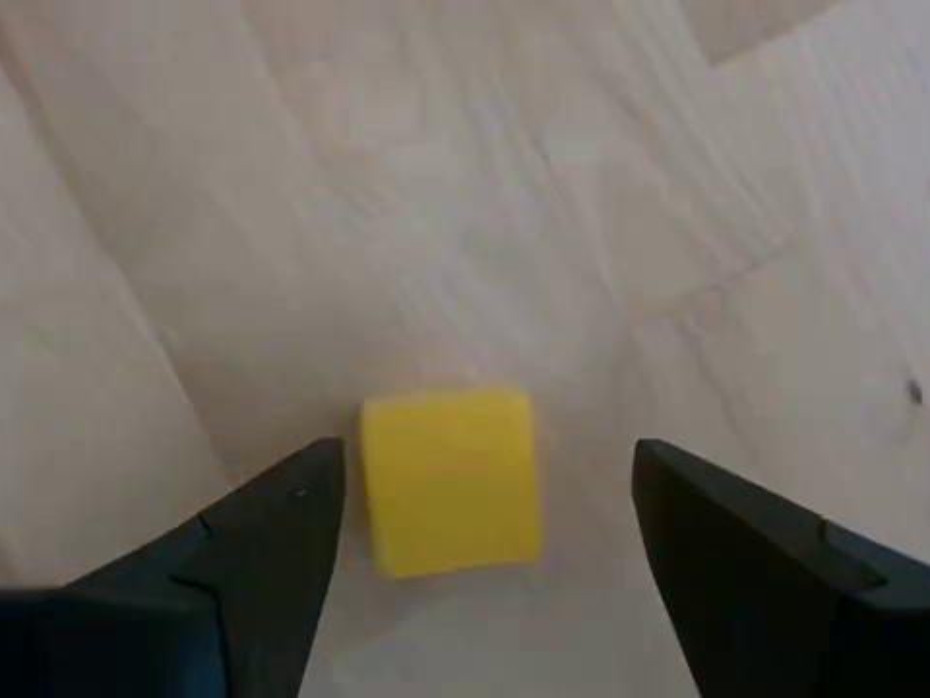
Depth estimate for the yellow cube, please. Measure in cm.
12

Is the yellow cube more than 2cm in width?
yes

